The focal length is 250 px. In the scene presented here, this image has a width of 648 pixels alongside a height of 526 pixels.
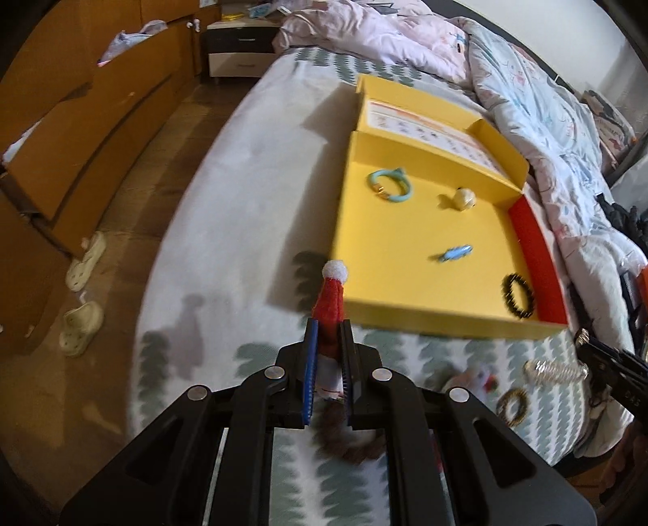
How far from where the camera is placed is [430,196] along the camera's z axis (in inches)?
13.55

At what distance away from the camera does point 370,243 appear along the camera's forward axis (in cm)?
28.3

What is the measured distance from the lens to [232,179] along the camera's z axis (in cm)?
30.8

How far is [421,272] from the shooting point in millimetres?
272

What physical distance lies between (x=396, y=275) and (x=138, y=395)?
0.312 metres

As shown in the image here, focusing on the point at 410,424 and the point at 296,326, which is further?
the point at 296,326

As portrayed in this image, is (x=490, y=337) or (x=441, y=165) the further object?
(x=441, y=165)

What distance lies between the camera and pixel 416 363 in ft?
0.778

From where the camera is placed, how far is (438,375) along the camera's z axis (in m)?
0.234

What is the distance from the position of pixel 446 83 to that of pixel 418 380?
3.131 ft

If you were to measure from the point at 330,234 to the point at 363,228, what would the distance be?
4.2 cm

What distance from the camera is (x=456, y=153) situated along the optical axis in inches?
13.58

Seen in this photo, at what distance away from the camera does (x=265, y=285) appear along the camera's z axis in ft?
0.793

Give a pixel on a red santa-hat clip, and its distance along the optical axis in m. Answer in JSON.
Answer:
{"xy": [330, 304], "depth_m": 0.126}

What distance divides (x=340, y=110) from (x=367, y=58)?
0.446 m

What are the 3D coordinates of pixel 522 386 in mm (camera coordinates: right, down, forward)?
(264, 164, 226)

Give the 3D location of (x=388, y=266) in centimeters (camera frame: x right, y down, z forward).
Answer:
(7.0, 0.3, 27.0)

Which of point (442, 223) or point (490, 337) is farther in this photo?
point (442, 223)
